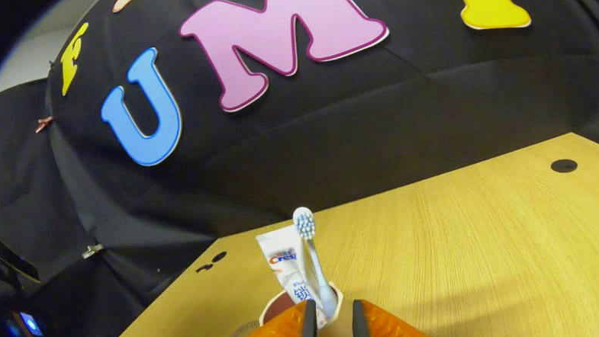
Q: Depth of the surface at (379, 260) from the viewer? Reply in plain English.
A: About 30.2 centimeters from the camera.
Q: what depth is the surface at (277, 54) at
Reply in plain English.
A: Depth: 41.1 centimeters.
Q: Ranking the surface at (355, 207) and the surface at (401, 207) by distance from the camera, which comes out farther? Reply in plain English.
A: the surface at (355, 207)
